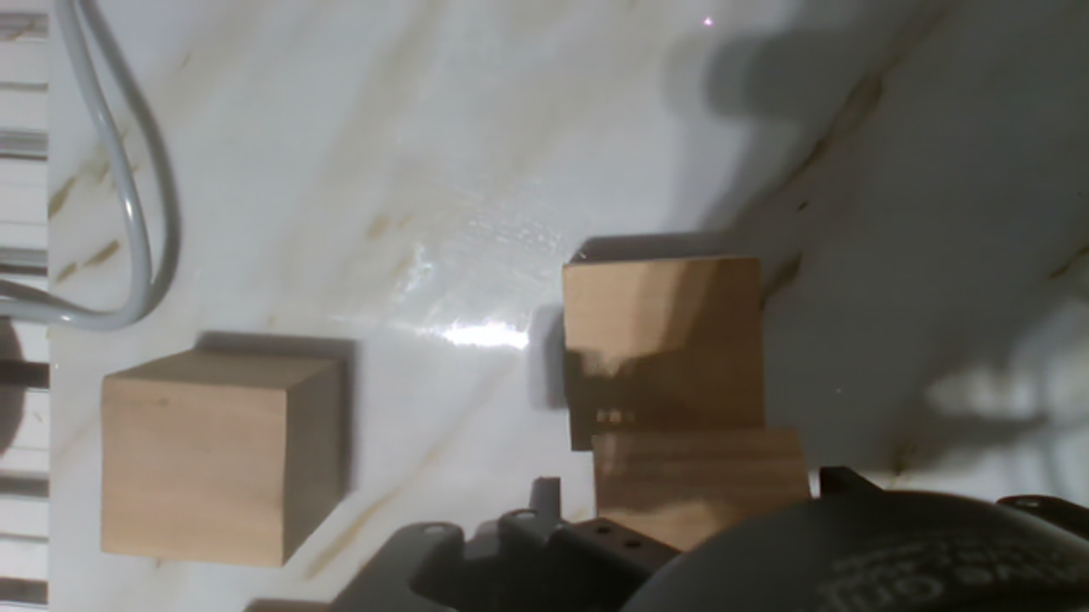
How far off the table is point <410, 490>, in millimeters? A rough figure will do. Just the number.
0
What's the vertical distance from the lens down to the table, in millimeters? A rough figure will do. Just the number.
291
